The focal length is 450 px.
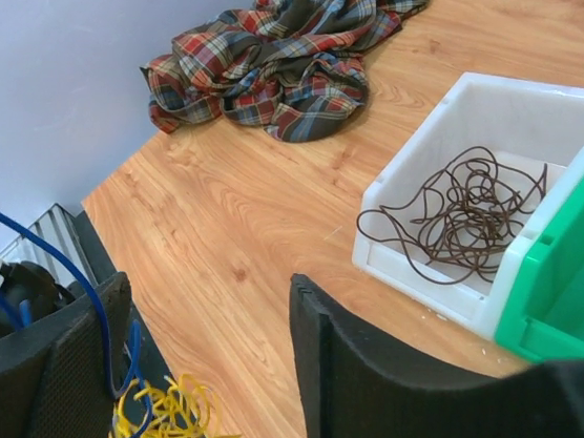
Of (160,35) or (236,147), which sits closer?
(236,147)

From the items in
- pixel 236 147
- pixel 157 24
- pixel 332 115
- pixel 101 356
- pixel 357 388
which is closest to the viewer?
pixel 357 388

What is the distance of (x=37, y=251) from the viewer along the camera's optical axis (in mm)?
642

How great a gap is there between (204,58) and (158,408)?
0.43m

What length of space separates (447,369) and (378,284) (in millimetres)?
333

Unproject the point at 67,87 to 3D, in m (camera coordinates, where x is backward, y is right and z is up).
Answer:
(-0.631, -0.332, 0.195)

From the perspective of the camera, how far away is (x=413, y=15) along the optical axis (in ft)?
2.00

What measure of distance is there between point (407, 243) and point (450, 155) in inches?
3.31

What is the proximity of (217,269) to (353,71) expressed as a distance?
0.28 m

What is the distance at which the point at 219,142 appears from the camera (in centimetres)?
62.2

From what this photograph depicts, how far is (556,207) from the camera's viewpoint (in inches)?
11.89

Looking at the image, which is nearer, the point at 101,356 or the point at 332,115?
the point at 101,356

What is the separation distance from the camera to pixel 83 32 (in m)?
0.61

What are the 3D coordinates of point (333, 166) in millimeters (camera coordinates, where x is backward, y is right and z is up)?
(-510, 43, 58)

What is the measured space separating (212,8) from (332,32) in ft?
0.79

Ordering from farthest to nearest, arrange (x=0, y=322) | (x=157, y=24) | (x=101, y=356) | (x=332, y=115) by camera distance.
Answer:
1. (x=157, y=24)
2. (x=332, y=115)
3. (x=0, y=322)
4. (x=101, y=356)

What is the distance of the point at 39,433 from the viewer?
7.0cm

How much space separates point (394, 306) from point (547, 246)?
0.13m

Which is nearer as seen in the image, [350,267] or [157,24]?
[350,267]

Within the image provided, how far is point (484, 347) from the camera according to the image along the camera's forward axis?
1.132 feet

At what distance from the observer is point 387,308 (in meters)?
0.39

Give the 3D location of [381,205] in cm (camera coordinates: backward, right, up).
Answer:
(-37.0, 6.9, 1.1)

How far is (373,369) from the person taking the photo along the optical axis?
2.89 inches
